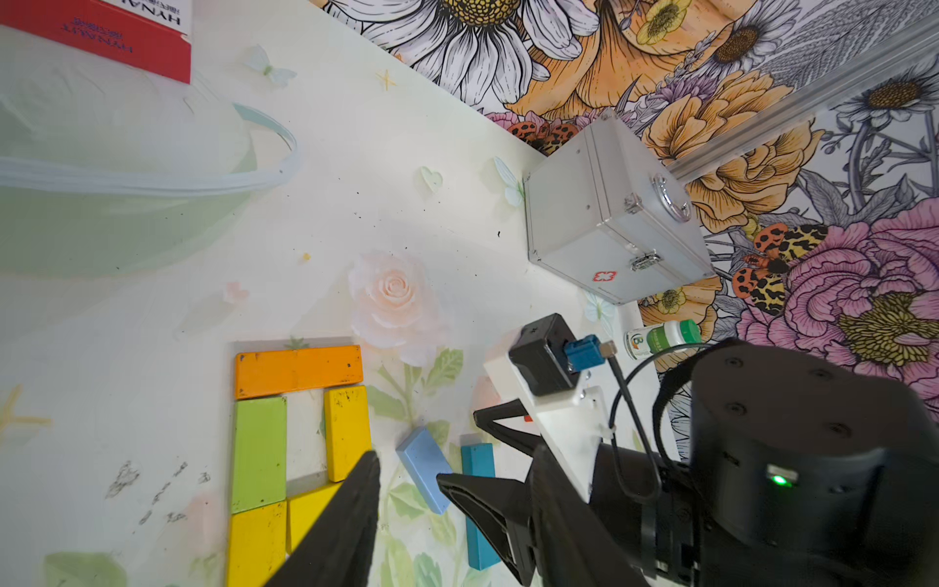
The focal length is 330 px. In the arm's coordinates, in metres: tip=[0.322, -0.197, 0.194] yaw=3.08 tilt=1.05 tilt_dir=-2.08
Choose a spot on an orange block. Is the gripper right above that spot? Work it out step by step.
Orange block: pixel (275, 372)
Where the gripper would land: (297, 455)
Offset right in the picture ≈ -0.027 m
Offset up in the picture ≈ 0.050 m
Picture right, in the arm's axes = (cos(yaw), sin(yaw)) = (cos(3.08), sin(3.08)) = (-0.998, 0.062)
Picture up, in the arm's axes = (-sin(yaw), cos(yaw)) = (-0.062, -0.998)
Move = offset right × picture right + offset up × picture up = -0.027 × (-0.998, 0.062) + 0.050 × (-0.062, -0.998) = (0.024, -0.052) m
New position = tip + move = (0.322, -0.197) + (0.024, -0.052) = (0.346, -0.249) m
Distance to move = √(0.024² + (-0.052)²) = 0.057 m
Lined up (within 0.02 m)? 0.057 ≥ 0.02, so no
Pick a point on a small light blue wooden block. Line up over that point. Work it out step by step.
Small light blue wooden block: pixel (418, 451)
Where the gripper would land: (297, 455)
Offset right in the picture ≈ 0.092 m
Offset up in the picture ≈ 0.002 m
Picture right, in the arm's axes = (cos(yaw), sin(yaw)) = (cos(3.08), sin(3.08)) = (-0.998, 0.062)
Picture up, in the arm's axes = (-sin(yaw), cos(yaw)) = (-0.062, -0.998)
Move = offset right × picture right + offset up × picture up = 0.092 × (-0.998, 0.062) + 0.002 × (-0.062, -0.998) = (-0.092, 0.004) m
New position = tip + move = (0.322, -0.197) + (-0.092, 0.004) = (0.230, -0.193) m
Distance to move = √((-0.092)² + 0.004²) = 0.092 m
Lined up to begin with (within 0.02 m)? 0.092 ≥ 0.02, so no
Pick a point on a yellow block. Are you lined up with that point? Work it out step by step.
Yellow block: pixel (259, 527)
Where the gripper would land: (297, 455)
Offset right in the picture ≈ -0.019 m
Offset up in the picture ≈ -0.036 m
Picture right, in the arm's axes = (cos(yaw), sin(yaw)) = (cos(3.08), sin(3.08)) = (-0.998, 0.062)
Picture up, in the arm's axes = (-sin(yaw), cos(yaw)) = (-0.062, -0.998)
Move = offset right × picture right + offset up × picture up = -0.019 × (-0.998, 0.062) + (-0.036) × (-0.062, -0.998) = (0.021, 0.035) m
New position = tip + move = (0.322, -0.197) + (0.021, 0.035) = (0.343, -0.162) m
Distance to move = √(0.021² + 0.035²) = 0.041 m
Lined up (within 0.02 m)? 0.041 ≥ 0.02, so no
